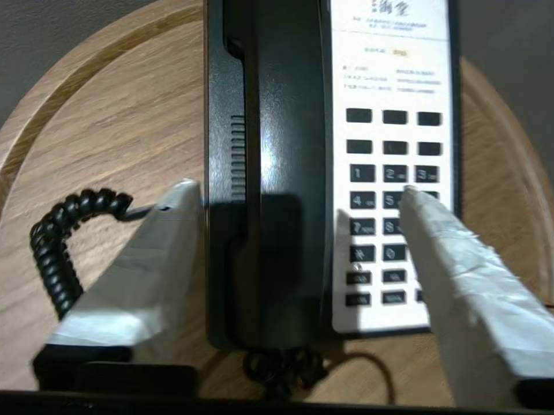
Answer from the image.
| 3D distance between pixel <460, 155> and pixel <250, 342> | 0.17 m |
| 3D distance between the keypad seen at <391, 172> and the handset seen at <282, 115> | 0.08 m |
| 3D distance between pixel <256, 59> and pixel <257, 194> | 0.07 m |
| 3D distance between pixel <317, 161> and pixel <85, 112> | 0.16 m |
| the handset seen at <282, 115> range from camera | 0.18 m |
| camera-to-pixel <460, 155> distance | 0.24 m |
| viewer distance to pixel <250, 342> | 0.19 m |
